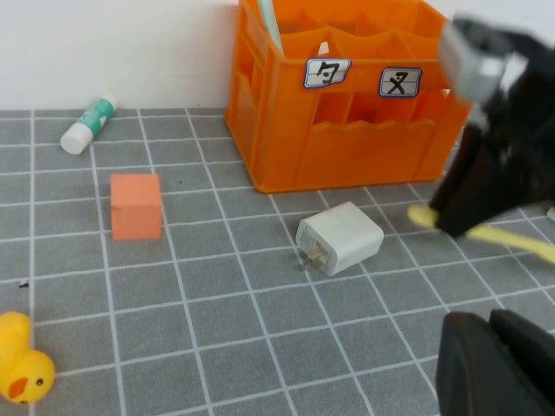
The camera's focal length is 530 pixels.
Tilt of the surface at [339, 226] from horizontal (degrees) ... 2
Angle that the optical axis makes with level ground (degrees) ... 39
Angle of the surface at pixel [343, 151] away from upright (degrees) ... 3
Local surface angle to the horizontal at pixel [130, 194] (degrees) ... 2
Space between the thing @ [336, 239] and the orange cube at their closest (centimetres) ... 11.0
